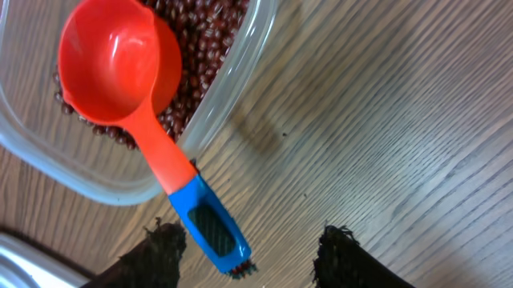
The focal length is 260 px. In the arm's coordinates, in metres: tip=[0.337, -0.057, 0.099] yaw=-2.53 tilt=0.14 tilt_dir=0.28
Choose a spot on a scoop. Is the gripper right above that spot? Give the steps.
Scoop: at (120, 57)
Where the gripper would land: (273, 135)
Offset right in the image ≈ -0.088 m
Offset up in the image ≈ 0.057 m
Image right, in the arm's axes = (cos(yaw), sin(yaw)) = (cos(-2.53), sin(-2.53)) = (-0.819, -0.574)
Image up, in the arm's axes = (-sin(yaw), cos(yaw)) = (0.574, -0.819)
Move = offset right × image right + offset up × image up = -0.088 × (-0.819, -0.574) + 0.057 × (0.574, -0.819) = (0.105, 0.004) m
New position = tip + move = (0.337, -0.057) + (0.105, 0.004) = (0.442, -0.053) m
Distance to move = √(0.105² + 0.004²) = 0.105 m
Lined up (within 0.02 m)? 0.105 ≥ 0.02, so no
